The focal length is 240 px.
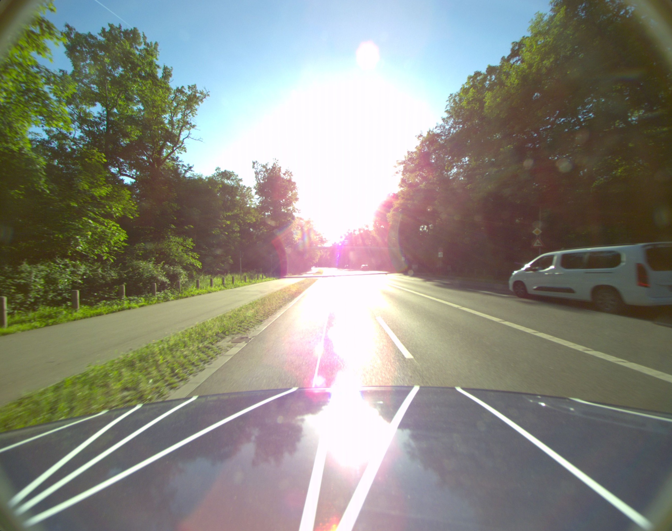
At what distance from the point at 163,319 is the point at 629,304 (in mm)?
13001

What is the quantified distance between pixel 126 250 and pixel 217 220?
10.1 m

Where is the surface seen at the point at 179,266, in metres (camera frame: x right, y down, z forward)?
(-10.23, -0.08, 15.33)

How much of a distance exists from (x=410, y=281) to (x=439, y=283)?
9.43ft

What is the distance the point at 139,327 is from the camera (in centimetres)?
681

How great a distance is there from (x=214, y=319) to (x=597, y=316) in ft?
37.8

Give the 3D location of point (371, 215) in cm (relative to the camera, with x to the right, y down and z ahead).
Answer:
(942, -1443, 6504)

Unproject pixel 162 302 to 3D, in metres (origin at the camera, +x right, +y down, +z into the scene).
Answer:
(-7.99, 1.55, 10.77)

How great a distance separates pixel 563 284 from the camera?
7.44m

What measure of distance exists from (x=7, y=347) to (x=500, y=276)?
105ft

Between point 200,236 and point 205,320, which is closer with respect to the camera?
point 205,320

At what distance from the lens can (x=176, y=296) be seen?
39.4 feet

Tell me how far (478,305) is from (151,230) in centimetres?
2046

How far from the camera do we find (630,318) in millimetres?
6240

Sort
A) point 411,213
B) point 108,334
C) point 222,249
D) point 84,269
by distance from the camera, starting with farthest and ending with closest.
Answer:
point 411,213, point 222,249, point 84,269, point 108,334

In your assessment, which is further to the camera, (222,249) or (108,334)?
(222,249)

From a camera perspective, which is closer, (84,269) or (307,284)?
(84,269)

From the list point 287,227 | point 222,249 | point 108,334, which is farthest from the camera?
point 287,227

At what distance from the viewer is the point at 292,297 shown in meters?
13.1

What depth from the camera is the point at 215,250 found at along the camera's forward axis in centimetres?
2327

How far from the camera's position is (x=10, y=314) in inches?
259

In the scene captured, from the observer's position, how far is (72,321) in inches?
283

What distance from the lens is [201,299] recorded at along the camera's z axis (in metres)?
12.6
